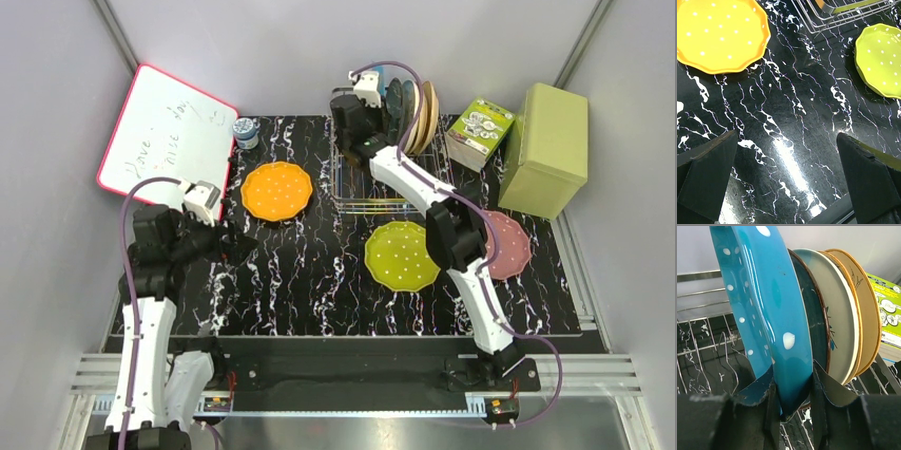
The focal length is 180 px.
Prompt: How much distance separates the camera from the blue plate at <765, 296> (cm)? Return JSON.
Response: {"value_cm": 8.0}

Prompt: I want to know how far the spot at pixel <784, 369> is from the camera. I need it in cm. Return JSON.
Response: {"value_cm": 9.2}

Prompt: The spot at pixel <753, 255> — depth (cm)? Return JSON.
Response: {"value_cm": 7.9}

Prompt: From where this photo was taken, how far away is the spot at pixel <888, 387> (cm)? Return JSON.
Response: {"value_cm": 37.9}

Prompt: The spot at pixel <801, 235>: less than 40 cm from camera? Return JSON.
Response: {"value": true}

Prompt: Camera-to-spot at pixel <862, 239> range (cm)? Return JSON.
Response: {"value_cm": 36.0}

